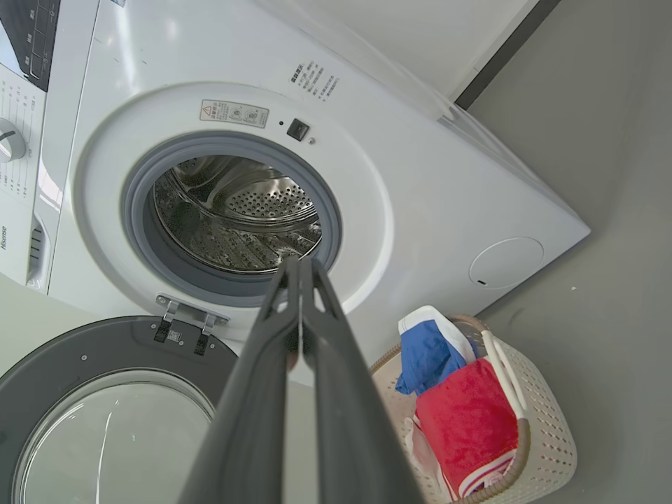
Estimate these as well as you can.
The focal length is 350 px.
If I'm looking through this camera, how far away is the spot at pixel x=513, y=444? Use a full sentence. The spot at pixel x=513, y=444 appears at a camera distance of 18.5 inches.
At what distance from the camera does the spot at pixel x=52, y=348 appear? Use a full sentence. The estimated depth of the spot at pixel x=52, y=348 from the camera is 19.2 inches.
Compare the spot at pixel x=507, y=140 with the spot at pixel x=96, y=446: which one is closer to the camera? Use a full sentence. Looking at the spot at pixel x=507, y=140 and the spot at pixel x=96, y=446, what sits nearer the lens is the spot at pixel x=96, y=446.
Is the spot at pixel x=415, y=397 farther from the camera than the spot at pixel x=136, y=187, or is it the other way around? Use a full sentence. From the camera's viewpoint, the farther of the spot at pixel x=415, y=397 and the spot at pixel x=136, y=187 is the spot at pixel x=415, y=397.
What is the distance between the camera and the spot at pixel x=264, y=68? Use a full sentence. Seen from the camera, the spot at pixel x=264, y=68 lies at a depth of 14.3 inches.
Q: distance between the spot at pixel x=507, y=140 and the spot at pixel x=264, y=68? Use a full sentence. Taking depth into account, the spot at pixel x=507, y=140 and the spot at pixel x=264, y=68 are 25.8 inches apart.
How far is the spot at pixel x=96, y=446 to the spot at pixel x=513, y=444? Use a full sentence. Going straight from the spot at pixel x=96, y=446 to the spot at pixel x=513, y=444 covers 23.0 inches.
